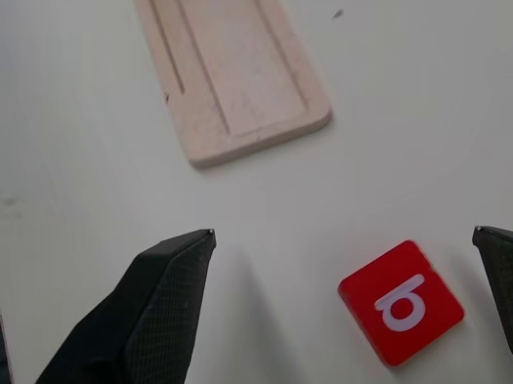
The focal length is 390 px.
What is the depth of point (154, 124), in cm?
14.9
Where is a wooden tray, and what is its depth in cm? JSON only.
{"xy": [244, 92], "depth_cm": 15.1}
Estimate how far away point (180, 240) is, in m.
0.090
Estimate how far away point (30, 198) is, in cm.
13.5
